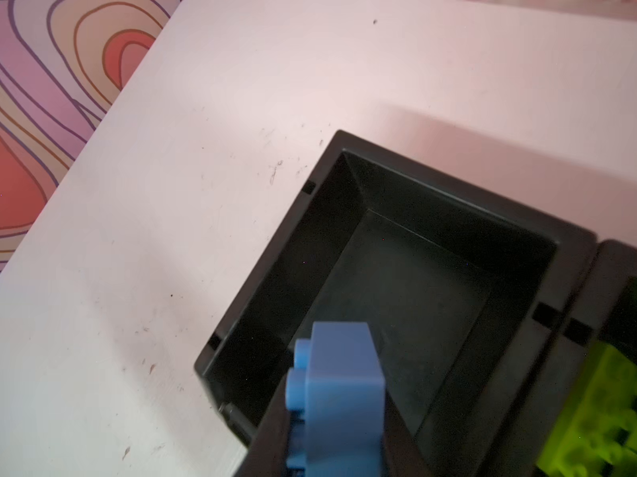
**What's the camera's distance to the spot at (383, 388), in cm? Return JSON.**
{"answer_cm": 6.9}

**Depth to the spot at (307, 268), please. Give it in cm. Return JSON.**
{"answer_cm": 17.2}

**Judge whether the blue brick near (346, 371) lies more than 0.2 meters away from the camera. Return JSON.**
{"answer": false}

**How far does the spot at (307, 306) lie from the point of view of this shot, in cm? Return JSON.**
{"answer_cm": 19.9}

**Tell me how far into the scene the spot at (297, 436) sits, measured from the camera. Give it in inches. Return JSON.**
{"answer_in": 2.8}

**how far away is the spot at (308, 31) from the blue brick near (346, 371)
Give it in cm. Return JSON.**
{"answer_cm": 32.7}

